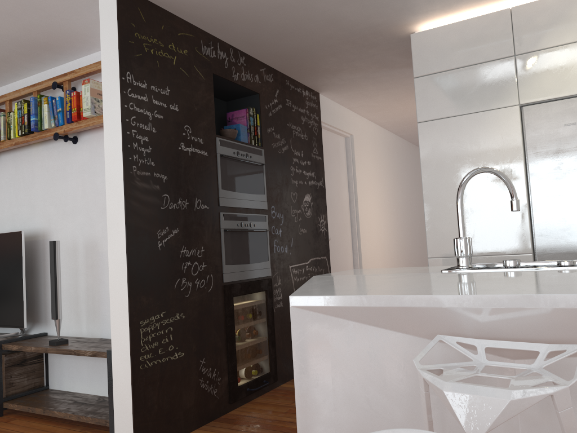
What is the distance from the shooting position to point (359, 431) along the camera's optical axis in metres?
1.55

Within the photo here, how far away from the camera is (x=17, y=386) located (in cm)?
359

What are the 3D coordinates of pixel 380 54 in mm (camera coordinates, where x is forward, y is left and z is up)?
(3931, -725, 1274)

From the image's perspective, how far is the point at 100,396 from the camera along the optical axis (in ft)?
11.3

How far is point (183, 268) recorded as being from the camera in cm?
296

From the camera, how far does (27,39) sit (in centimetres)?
330

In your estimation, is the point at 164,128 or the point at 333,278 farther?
the point at 164,128

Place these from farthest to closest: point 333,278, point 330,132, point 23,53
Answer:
point 330,132, point 23,53, point 333,278

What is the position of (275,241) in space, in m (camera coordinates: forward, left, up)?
(3.88, 0.10, -0.19)

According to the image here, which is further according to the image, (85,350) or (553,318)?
(85,350)

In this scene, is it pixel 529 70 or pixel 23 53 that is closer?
pixel 529 70

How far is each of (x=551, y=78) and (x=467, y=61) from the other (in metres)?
0.51

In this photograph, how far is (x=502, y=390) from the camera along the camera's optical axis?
3.49 feet

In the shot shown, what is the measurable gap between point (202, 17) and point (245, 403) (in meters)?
2.54

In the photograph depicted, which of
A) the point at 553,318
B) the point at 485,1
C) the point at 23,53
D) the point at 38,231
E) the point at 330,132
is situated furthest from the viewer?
the point at 330,132

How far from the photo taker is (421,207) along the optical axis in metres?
7.77

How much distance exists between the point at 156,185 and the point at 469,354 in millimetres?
2006

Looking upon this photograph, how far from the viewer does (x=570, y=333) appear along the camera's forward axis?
1288 mm

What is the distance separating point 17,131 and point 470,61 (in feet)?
10.7

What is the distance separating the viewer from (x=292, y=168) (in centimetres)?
422

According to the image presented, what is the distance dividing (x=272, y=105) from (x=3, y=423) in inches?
116

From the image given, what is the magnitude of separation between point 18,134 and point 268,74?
76.6 inches

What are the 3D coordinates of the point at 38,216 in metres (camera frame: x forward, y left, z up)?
(3.85, 1.93, 0.00)
